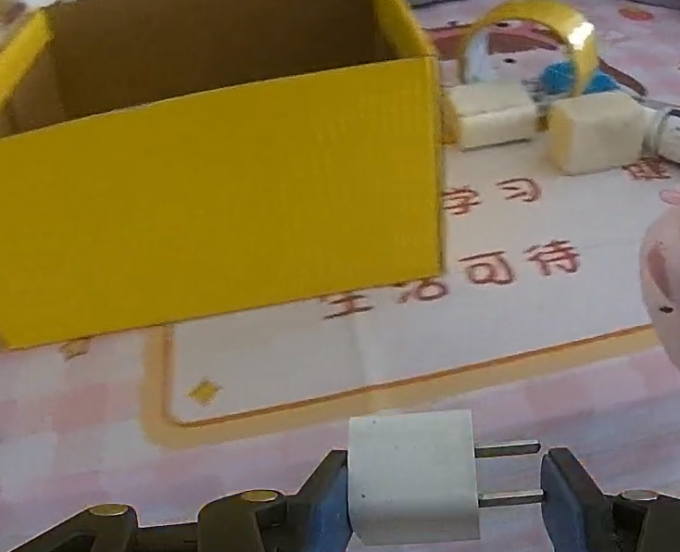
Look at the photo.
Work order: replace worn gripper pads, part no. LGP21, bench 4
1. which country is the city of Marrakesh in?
Marrakesh is in Morocco.
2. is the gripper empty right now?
No, it's holding something.
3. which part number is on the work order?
The part number is LGP21.
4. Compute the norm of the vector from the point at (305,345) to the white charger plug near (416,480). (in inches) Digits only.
7.2
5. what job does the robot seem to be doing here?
It looks like it's picking up a white plug, perhaps to put it in the yellow box.
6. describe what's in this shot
A gripper holds a white two-pin plug over a pink and white cloth with red Chinese characters, with an open yellow box and some small items behind it.
